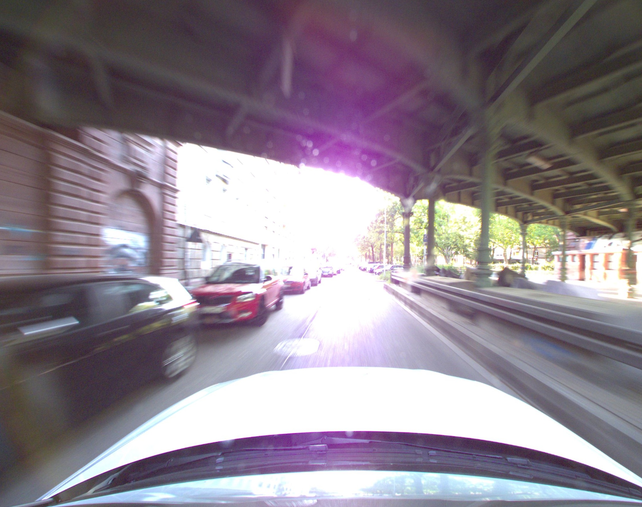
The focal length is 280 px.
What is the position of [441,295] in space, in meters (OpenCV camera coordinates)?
(3.08, 1.06, 6.85)

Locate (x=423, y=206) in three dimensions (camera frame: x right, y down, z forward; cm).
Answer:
(1022, -453, 2717)

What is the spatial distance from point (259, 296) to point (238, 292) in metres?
0.49

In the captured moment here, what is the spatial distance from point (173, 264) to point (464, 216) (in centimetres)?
2828

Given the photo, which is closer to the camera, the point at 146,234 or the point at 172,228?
the point at 146,234

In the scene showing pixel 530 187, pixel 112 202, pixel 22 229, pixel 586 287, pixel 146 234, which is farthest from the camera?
pixel 530 187

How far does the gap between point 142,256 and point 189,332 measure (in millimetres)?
8474

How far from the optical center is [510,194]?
1545 cm

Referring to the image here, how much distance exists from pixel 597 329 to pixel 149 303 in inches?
201

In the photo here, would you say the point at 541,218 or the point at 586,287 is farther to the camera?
the point at 541,218

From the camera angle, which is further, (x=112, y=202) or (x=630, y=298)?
(x=630, y=298)

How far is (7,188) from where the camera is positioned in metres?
6.58

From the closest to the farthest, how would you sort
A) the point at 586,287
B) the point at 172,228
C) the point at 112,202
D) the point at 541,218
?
the point at 586,287 → the point at 112,202 → the point at 172,228 → the point at 541,218

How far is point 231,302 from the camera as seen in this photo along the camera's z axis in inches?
247

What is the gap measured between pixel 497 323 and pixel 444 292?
2.56 metres

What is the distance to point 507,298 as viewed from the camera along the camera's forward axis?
4.07 m

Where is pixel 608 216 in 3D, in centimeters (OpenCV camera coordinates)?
(2425, -310, 2183)

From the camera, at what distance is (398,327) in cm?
639

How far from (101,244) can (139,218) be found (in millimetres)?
2461

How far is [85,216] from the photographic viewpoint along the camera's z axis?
821 centimetres

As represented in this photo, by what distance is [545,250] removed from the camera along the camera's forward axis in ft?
230

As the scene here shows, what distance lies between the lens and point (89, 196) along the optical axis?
8.30 m

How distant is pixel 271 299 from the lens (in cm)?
805
